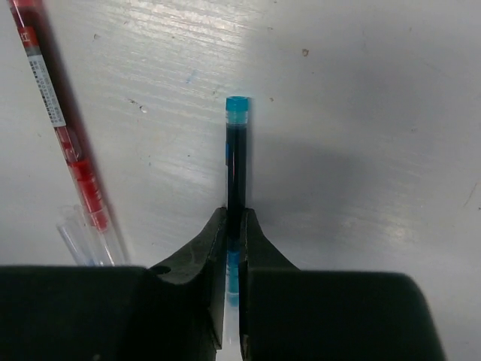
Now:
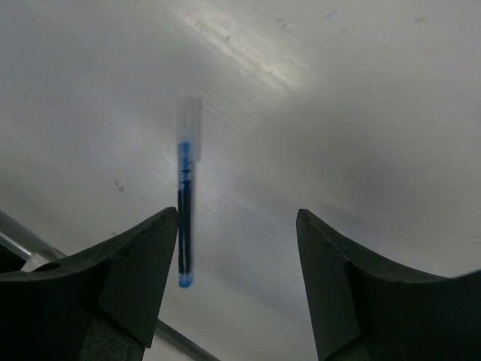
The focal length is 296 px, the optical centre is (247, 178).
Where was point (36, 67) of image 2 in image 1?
out of view
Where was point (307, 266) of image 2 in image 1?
on the gripper
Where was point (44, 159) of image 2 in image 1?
out of view
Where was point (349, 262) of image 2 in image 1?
on the gripper
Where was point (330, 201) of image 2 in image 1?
hidden
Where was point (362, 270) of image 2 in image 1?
on the gripper
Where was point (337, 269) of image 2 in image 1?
on the gripper
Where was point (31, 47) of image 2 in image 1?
out of view
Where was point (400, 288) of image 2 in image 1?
on the gripper
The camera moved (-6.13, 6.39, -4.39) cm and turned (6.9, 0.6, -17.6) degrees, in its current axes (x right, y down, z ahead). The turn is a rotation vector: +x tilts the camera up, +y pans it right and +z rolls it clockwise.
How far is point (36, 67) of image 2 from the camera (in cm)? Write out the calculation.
Match in image 1: out of view, so can't triangulate
Depth by eye: about 20.9 cm
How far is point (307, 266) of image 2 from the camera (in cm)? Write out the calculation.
Match in image 1: it moves with the camera, so can't triangulate
Depth by eye: about 12.4 cm
